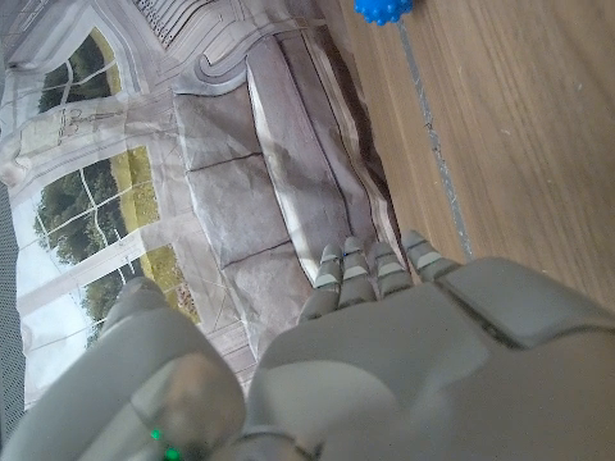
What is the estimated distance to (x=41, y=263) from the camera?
602 mm

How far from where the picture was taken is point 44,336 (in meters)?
0.628

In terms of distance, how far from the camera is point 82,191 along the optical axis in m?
0.570

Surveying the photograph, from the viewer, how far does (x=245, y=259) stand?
571mm

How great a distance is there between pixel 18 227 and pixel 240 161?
47.6 cm

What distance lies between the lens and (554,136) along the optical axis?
14.1 cm

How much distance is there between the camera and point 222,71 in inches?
24.67

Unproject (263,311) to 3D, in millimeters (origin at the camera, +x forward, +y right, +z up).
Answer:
(557, -84, -145)

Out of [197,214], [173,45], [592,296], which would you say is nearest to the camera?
[592,296]

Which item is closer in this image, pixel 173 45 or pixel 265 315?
pixel 265 315

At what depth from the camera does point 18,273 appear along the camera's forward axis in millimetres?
633

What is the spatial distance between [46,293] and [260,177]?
1.615 feet

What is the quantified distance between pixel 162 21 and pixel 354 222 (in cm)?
57.2

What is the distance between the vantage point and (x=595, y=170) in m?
0.124

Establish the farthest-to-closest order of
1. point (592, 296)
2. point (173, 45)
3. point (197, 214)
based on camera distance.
point (173, 45) > point (197, 214) > point (592, 296)

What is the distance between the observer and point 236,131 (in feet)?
1.973

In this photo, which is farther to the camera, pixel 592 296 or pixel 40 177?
pixel 40 177

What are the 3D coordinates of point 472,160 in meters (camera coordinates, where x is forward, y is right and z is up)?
(0.223, 0.132, 0.051)

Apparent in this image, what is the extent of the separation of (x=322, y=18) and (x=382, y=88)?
0.285m

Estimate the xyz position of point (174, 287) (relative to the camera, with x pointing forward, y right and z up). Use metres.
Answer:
(0.533, -0.240, -0.096)

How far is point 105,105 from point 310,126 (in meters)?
0.457

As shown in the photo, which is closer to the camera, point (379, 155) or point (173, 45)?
point (379, 155)

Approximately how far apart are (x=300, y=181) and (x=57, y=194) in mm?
469
